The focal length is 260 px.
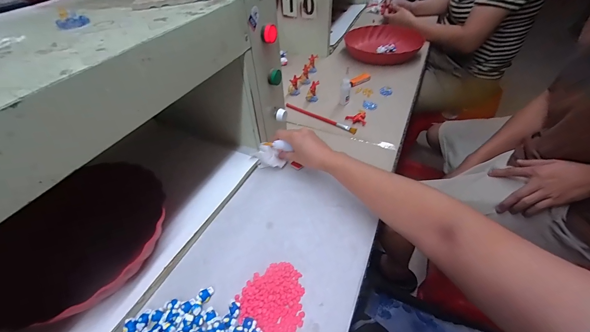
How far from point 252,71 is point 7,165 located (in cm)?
31.1

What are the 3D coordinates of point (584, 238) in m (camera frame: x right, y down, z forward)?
(0.586, 0.146, 0.532)

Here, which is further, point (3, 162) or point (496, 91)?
point (496, 91)

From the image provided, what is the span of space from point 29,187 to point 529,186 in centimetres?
75.1

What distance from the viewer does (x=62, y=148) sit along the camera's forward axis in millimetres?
211

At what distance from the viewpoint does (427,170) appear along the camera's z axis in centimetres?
116.2

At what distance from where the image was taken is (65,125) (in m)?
0.208

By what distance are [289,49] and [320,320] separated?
2.661 ft

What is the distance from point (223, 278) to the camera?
371 mm

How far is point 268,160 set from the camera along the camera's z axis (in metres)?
0.499

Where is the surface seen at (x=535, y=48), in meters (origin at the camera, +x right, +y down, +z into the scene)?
(0.967, -0.474, 1.059)

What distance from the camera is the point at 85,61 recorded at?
22.0 cm

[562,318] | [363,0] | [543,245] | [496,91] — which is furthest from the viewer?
[363,0]

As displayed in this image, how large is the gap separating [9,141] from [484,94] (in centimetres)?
124.1

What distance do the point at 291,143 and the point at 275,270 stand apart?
0.690 ft

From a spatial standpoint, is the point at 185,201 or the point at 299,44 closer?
the point at 185,201

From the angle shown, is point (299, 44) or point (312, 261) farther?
point (299, 44)

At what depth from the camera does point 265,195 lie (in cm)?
46.7

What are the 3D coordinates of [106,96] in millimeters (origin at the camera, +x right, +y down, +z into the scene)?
(-164, -60, 229)

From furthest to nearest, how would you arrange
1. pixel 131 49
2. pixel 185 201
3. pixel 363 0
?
pixel 363 0, pixel 185 201, pixel 131 49

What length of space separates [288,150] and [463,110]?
0.895 m

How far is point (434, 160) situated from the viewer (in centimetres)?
142.3

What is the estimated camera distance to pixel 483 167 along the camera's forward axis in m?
0.705
